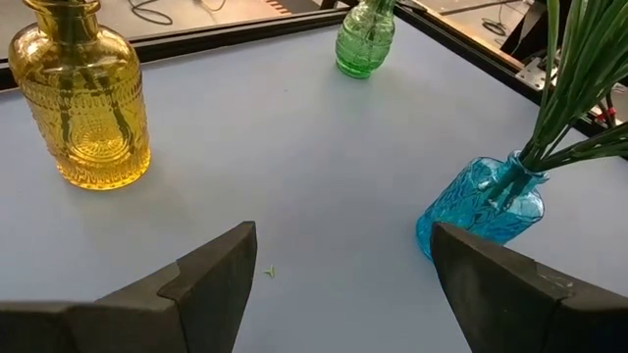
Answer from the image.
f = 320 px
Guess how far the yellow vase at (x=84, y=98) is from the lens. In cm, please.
In this image, the depth of the yellow vase at (x=84, y=98) is roughly 18.6 centimeters.
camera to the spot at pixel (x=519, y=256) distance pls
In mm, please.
Relative to the camera, the spot at pixel (x=519, y=256) sits at a depth of 78 millimeters.
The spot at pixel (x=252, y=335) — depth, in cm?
The estimated depth of the spot at pixel (x=252, y=335) from the camera is 20.2 centimeters.
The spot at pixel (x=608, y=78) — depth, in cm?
The range from the camera to the spot at pixel (x=608, y=78) is 16.2 centimeters.
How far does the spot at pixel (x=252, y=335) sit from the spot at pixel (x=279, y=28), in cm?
The vector from the spot at pixel (x=279, y=28) to the spot at pixel (x=252, y=335) has a length of 42.1 centimeters.
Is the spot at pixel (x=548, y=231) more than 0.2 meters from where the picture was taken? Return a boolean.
true
